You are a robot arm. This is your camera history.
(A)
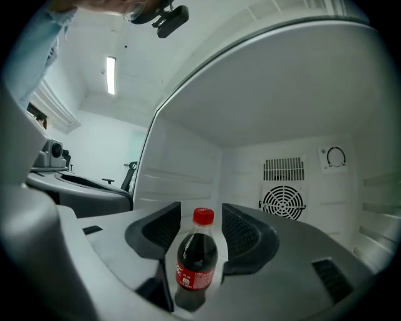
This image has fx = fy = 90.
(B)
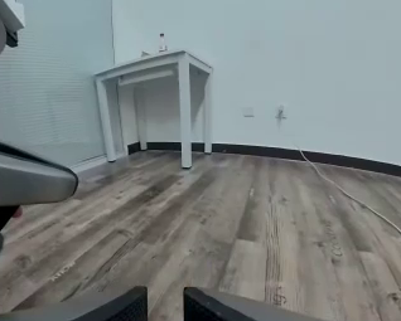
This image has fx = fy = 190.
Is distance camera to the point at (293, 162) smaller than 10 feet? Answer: Yes
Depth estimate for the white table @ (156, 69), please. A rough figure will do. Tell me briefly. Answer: The depth is 4 feet.
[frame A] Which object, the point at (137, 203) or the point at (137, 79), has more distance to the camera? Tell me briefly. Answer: My answer is the point at (137, 79).
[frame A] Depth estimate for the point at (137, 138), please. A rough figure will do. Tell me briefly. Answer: Maybe 10 feet.
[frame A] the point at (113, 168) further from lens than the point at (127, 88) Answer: Yes
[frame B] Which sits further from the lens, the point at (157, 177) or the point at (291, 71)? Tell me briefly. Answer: The point at (291, 71), it's more distant.
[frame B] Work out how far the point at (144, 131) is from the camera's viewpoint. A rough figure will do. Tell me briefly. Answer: 6 feet or so.
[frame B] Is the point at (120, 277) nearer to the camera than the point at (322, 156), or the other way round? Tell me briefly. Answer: The point at (120, 277).
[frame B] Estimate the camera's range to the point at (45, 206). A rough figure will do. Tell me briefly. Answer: About 2 feet.
